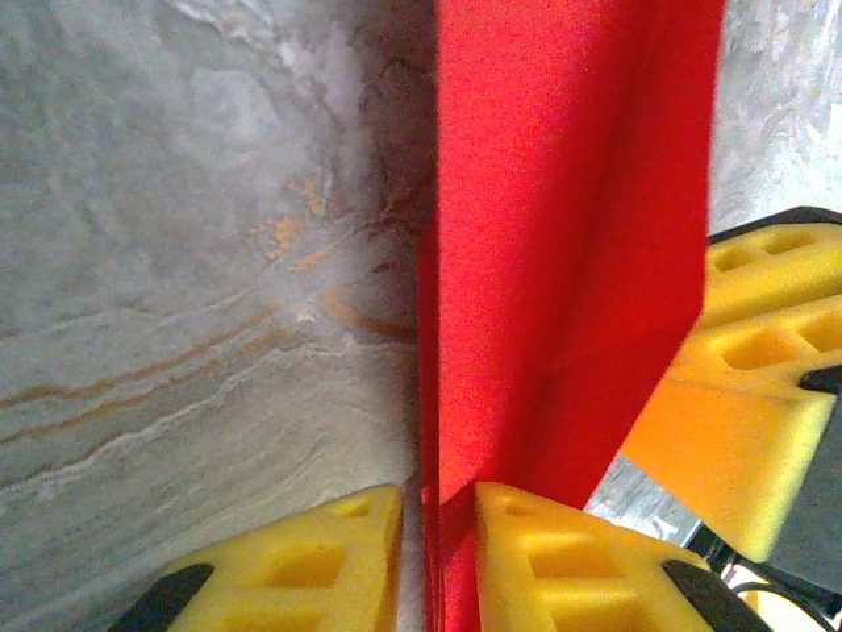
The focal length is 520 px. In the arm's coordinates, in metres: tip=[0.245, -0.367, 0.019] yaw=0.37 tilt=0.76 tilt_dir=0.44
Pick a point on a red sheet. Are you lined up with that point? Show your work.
Red sheet: pixel (562, 250)
Going straight down, the gripper lands at: (434, 511)
Gap right in the image ~ 0.029 m
Gap up in the image ~ 0.042 m
Image right, in the arm's axes = (cos(yaw), sin(yaw)) = (cos(0.37), sin(0.37)) = (0.932, 0.362)
Image up, in the arm's axes = (-sin(yaw), cos(yaw)) = (-0.362, 0.932)
Move = gap right * image right + gap up * image up = 0.029 * (0.932, 0.362) + 0.042 * (-0.362, 0.932) = (0.012, 0.050) m
New position = tip + move = (0.245, -0.367) + (0.012, 0.050) = (0.257, -0.317) m
Distance to move = sqrt(0.012**2 + 0.050**2) = 0.051 m
Lined up (within 0.02 m)? 0.051 >= 0.02, so no
